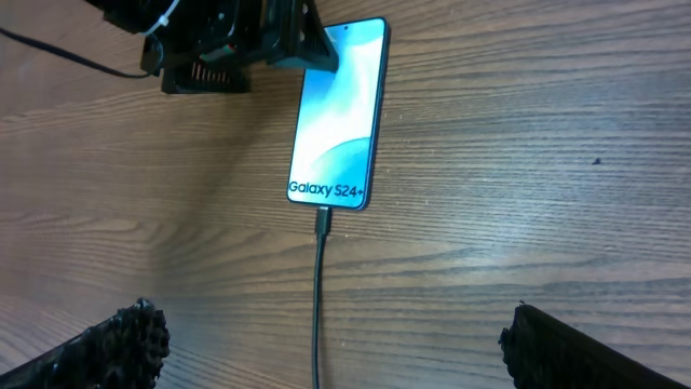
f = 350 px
Estimate how much forward motion is left before the fingertips come level with the phone at (x=335, y=149). Tell me briefly. Answer: 205 mm or so.
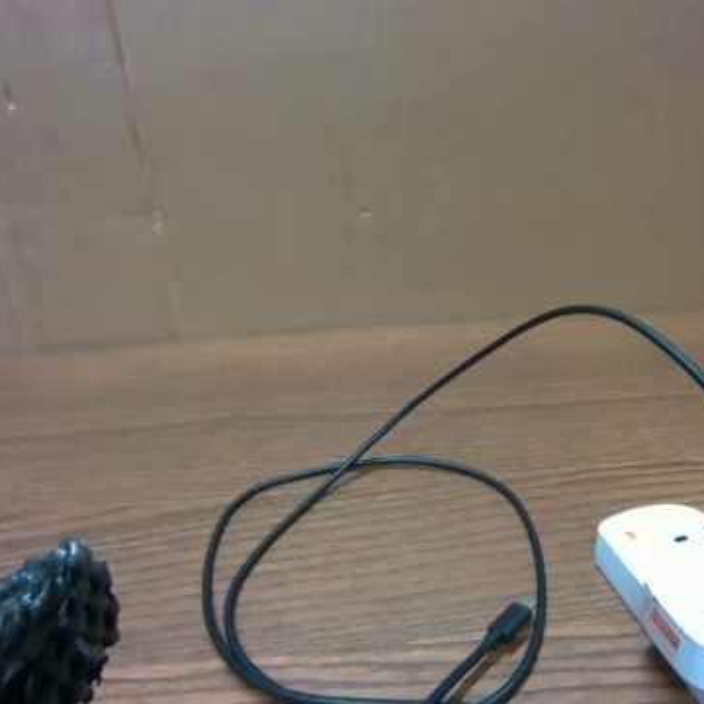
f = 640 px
Estimate how much forward motion is left before the fingertips come level with the white adapter at (x=665, y=554). Tell me briefly. Answer: 174 mm or so.
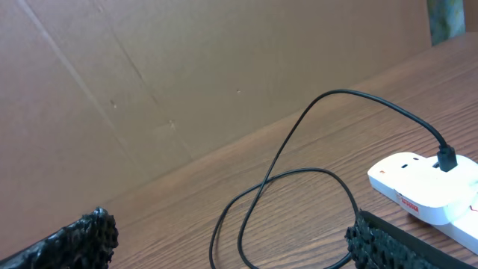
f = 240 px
Estimate how much forward motion is left before the fingertips come level with the white adapter at (x=435, y=193). Tell me briefly. Answer: 103 mm or so.
